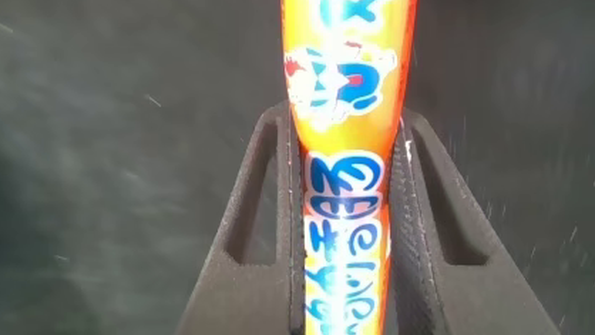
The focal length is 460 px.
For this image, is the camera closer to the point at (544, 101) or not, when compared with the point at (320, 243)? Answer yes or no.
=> No
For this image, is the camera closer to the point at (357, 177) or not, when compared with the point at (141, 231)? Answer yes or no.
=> Yes
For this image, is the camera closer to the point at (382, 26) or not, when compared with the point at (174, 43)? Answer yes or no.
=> Yes
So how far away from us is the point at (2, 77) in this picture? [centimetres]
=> 18.5cm
